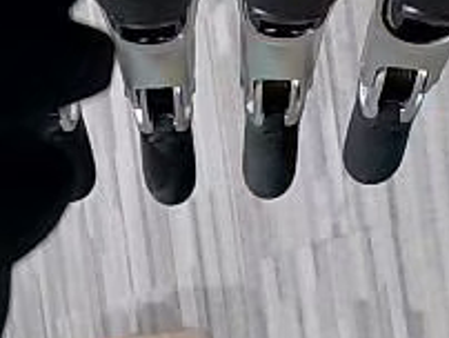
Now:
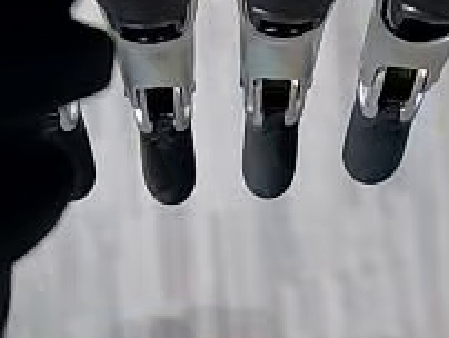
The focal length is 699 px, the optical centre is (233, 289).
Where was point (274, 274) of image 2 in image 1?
[247, 249]
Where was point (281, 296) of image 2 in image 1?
[255, 269]
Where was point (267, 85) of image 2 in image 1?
on the gripper
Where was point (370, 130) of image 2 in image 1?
on the gripper
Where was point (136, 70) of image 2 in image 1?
on the gripper
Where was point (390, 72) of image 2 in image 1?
on the gripper
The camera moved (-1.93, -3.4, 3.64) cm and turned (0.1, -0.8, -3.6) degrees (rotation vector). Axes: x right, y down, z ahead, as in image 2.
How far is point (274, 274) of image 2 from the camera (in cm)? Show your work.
In image 1: (247, 249)
Lens distortion: small
With the camera's turn undone = (247, 249) rotated by (-0.1, 0.8, 3.6) degrees = (259, 251)
Shift in y = 251 − 274 = -23 px
Pixels from centre = 251 − 289 = -38 px
Depth = (focal length × move down − pixels from centre × move ahead) ÷ shift = (699 × (-3.4) − (-38) × 3.64) ÷ (-23) = (-2376.6 − (-138.32)) ÷ (-23) = -2238.28 ÷ (-23) = 97.3 cm
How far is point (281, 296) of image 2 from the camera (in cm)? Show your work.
In image 1: (255, 269)
Lens distortion: small
With the camera's turn undone = (255, 269) rotated by (-0.1, 0.8, 3.6) degrees = (266, 272)
Shift in y = 272 − 296 = -24 px
Pixels from centre = 272 − 289 = -17 px
Depth = (focal length × move down − pixels from centre × move ahead) ÷ shift = (699 × (-3.4) − (-17) × 3.64) ÷ (-24) = (-2376.6 − (-61.88)) ÷ (-24) = -2314.72 ÷ (-24) = 96.4 cm
